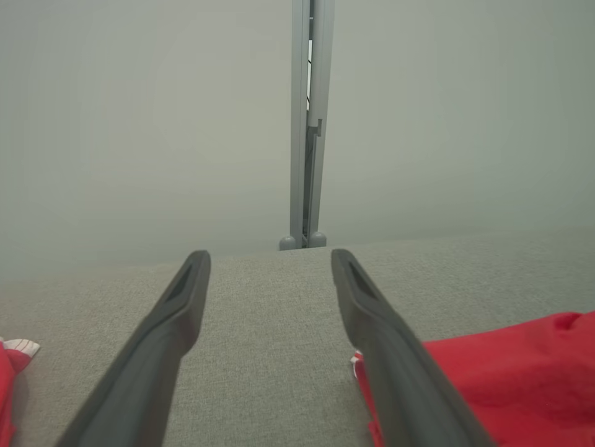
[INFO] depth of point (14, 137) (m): 0.533
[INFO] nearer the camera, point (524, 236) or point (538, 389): point (538, 389)
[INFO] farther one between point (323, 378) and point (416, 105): point (416, 105)
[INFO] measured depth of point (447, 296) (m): 0.335
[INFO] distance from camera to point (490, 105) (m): 0.689
